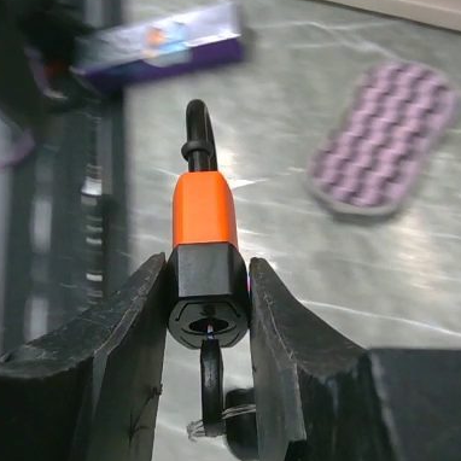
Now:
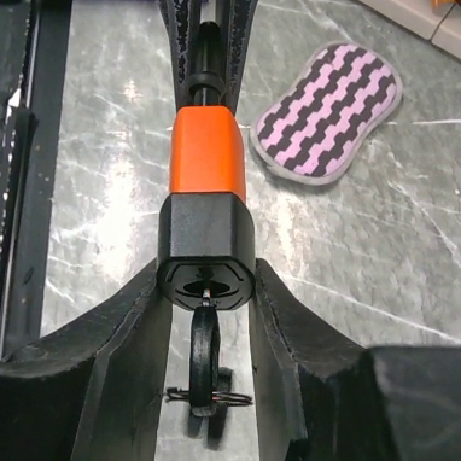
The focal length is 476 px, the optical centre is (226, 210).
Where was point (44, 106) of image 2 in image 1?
[119, 190]
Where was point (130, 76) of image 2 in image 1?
hidden
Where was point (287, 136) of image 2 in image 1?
[342, 171]
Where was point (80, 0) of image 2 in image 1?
[134, 89]
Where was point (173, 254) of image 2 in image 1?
moved
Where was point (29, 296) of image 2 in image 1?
hidden
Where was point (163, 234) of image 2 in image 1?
moved
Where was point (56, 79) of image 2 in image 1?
[126, 163]
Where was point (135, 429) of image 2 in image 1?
on the gripper
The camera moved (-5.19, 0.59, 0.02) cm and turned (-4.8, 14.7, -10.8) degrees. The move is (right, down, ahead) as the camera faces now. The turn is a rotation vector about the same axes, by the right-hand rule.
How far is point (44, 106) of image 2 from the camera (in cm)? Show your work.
In image 1: (119, 190)
Lens distortion: small
With the camera's turn undone = (119, 190) rotated by (4.8, -14.7, 10.8) degrees = (-11, 112)
Disparity in x = -11 − 44 = -55 px
Pixels from centre = -11 − 226 = -237 px
Depth = (focal length × move right − pixels from centre × move ahead) ÷ disparity = (476 × (-5.19) − (-237) × 0.02) ÷ (-55) = (-2470.44 − (-4.74)) ÷ (-55) = -2465.7 ÷ (-55) = 44.8 cm
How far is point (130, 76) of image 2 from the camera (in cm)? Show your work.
In image 1: hidden, so can't triangulate
Depth ≈ 46.0 cm
